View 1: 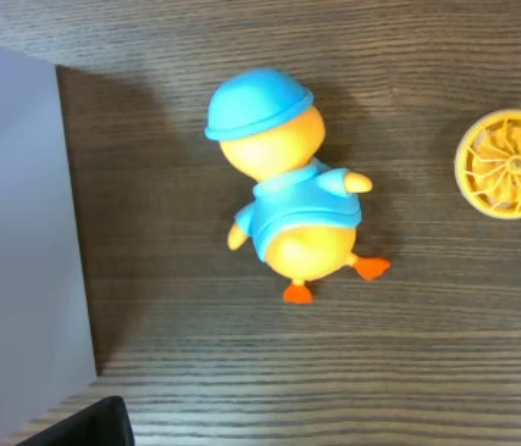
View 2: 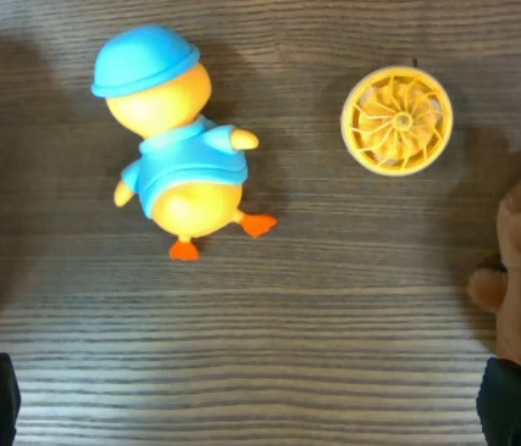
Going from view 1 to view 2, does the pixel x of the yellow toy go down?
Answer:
yes
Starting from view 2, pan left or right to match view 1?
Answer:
left
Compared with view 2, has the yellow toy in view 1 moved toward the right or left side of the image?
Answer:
right
